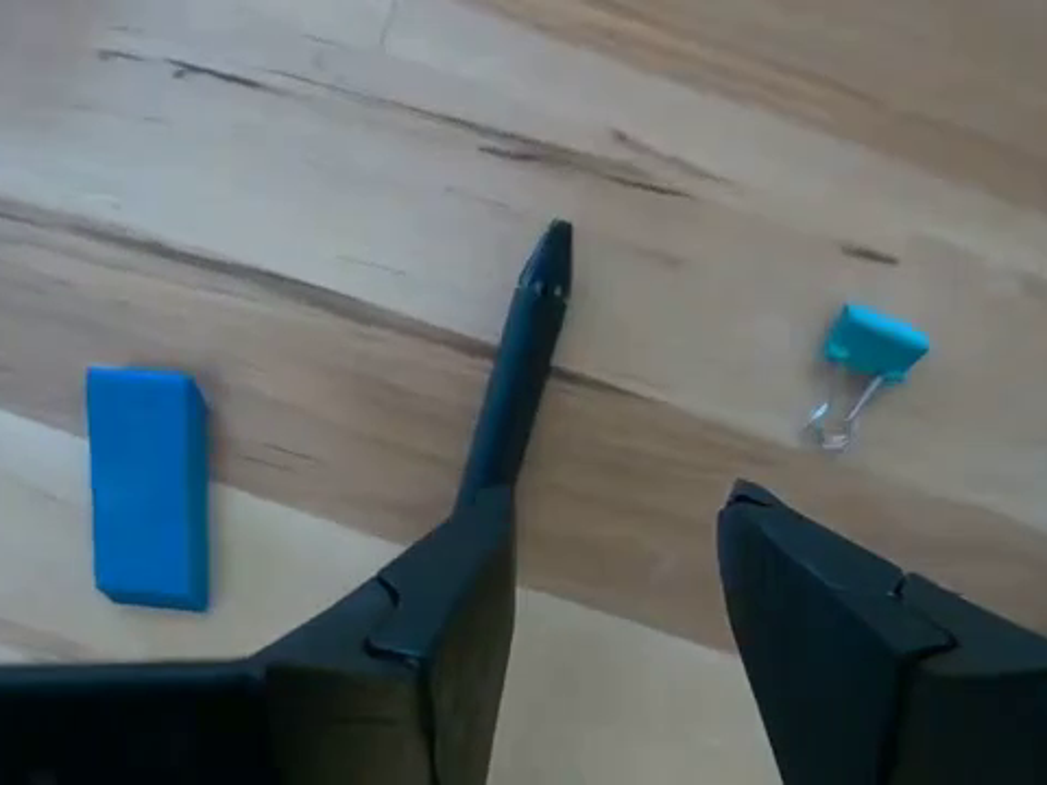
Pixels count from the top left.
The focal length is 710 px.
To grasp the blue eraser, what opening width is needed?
Something like 21 millimeters.
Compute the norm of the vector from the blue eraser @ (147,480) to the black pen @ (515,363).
Roughly 75 millimeters.
